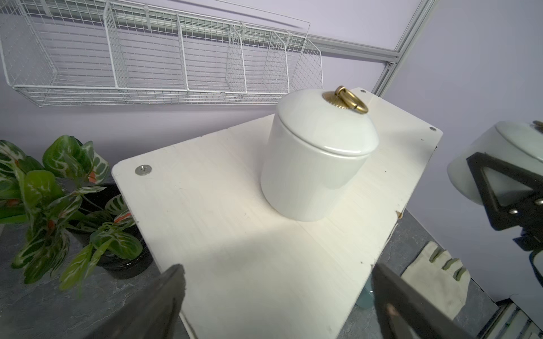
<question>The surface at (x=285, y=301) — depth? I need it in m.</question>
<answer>0.121 m</answer>
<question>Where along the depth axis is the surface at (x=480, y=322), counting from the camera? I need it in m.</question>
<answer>0.502 m</answer>
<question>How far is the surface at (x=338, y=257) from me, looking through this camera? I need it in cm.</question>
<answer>14.9 cm</answer>
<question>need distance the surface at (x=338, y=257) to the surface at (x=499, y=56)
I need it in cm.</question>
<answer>74.8 cm</answer>
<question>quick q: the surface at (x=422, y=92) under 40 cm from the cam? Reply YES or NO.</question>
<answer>NO</answer>
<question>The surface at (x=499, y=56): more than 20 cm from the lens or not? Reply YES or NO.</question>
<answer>YES</answer>
